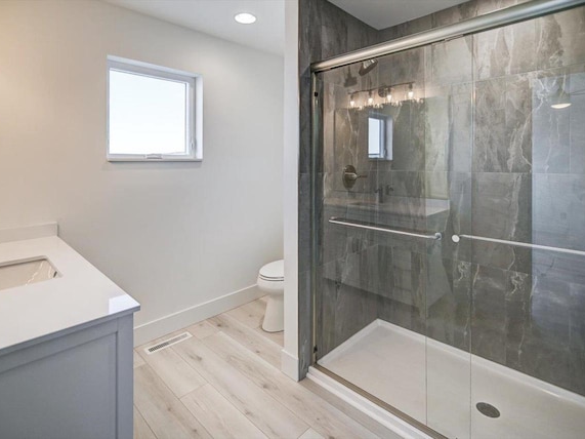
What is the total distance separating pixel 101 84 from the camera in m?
2.06

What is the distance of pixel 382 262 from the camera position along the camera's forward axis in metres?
2.33

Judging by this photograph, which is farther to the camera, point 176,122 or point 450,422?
point 176,122

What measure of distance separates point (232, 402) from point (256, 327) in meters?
0.83

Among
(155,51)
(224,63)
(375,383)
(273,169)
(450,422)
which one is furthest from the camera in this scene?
(273,169)

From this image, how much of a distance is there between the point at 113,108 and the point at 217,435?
207 centimetres

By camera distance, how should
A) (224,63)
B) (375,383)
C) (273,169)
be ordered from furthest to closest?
(273,169) > (224,63) > (375,383)

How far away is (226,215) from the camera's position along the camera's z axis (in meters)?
2.86

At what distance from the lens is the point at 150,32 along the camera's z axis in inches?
88.4

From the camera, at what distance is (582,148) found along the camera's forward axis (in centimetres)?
170

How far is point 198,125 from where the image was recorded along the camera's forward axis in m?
2.61

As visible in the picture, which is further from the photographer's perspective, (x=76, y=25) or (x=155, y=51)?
(x=155, y=51)

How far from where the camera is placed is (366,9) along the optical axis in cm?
213

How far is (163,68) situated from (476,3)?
2.05m

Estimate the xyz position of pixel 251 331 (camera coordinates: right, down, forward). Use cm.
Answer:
(-32, 86, 256)

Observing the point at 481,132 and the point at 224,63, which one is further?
the point at 224,63

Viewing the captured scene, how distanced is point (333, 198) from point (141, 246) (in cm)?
139

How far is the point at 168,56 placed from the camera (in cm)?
235

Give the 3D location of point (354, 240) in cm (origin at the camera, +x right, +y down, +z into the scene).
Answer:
(41, 14, 224)

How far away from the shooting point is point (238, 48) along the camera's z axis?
9.11 feet

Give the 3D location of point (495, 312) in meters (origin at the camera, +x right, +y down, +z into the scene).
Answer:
(1.19, 0.54, 2.02)

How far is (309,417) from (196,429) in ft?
1.86

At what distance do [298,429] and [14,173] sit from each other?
79.1 inches
